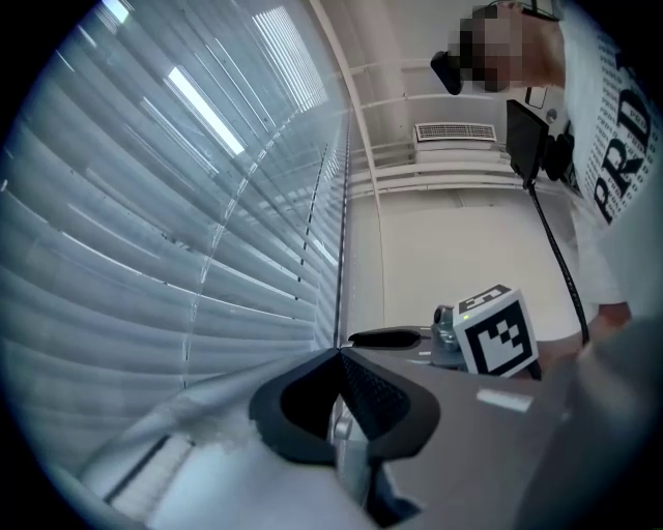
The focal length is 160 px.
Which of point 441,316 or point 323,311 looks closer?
point 441,316

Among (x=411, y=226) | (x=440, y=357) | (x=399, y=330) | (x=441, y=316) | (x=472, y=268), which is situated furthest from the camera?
(x=411, y=226)

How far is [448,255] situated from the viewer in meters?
1.325

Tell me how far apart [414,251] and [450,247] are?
375mm

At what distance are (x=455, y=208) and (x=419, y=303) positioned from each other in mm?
1240

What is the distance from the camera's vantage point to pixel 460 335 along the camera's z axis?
9.6 cm

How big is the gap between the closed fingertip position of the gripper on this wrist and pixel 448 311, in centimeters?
12.3

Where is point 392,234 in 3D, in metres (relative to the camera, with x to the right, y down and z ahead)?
(0.607, -0.346, 1.558)

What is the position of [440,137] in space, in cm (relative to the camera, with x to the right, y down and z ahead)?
(101.9, -124.8, 105.6)

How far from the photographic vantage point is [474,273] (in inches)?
46.32

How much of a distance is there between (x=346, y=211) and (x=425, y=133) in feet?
5.444

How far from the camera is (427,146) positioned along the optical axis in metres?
1.178

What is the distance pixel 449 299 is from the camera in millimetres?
1174

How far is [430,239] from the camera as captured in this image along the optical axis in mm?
1435

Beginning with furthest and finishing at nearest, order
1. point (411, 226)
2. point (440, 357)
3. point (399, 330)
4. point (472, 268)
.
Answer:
point (411, 226) → point (472, 268) → point (399, 330) → point (440, 357)

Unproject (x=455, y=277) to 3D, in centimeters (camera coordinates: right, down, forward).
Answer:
(111.3, 9.7, 122.5)

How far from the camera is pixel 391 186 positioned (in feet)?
4.809

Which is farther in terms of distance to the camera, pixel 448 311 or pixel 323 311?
pixel 323 311

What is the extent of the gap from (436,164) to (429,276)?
1.131 meters

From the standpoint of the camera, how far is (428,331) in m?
0.168

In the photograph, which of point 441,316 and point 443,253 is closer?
point 441,316

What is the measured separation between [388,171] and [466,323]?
65.07 inches

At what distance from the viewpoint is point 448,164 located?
3.910ft

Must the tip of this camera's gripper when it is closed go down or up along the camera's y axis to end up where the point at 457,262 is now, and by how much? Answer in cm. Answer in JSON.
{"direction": "up", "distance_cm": 10.2}

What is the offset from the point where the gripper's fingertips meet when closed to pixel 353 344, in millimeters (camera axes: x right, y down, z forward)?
(18, 49, 85)

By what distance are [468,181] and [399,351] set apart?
2.032 metres
